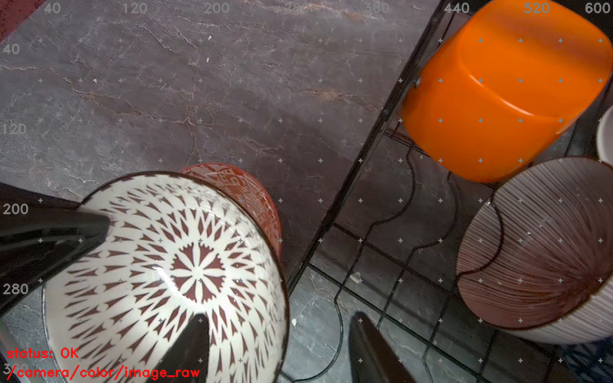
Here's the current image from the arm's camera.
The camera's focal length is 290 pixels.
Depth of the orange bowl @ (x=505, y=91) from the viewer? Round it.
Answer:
0.19 meters
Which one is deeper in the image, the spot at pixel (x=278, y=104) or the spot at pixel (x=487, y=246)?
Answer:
the spot at pixel (x=278, y=104)
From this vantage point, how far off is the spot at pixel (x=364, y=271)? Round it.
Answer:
0.26 meters
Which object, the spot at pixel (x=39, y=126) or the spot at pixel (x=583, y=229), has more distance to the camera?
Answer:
the spot at pixel (x=39, y=126)
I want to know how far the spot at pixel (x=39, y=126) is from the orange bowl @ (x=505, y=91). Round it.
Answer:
0.44 meters
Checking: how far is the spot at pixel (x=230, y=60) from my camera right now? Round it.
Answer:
0.32 meters
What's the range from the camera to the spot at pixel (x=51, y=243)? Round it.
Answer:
0.12 meters
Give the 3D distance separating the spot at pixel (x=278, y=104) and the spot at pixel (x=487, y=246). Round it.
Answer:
0.22 meters
